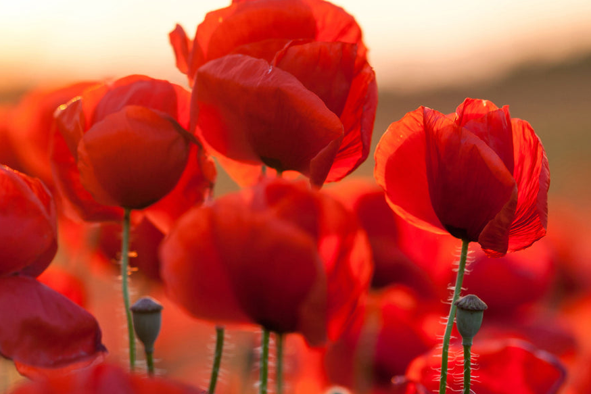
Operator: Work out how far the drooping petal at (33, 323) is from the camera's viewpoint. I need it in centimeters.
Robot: Somewhere near 29.8cm.
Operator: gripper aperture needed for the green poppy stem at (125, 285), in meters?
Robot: Probably around 0.002m.
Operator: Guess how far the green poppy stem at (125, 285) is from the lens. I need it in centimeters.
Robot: Approximately 33.1cm.
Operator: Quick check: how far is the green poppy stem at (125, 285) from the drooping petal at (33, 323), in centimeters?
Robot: Roughly 4.0cm.
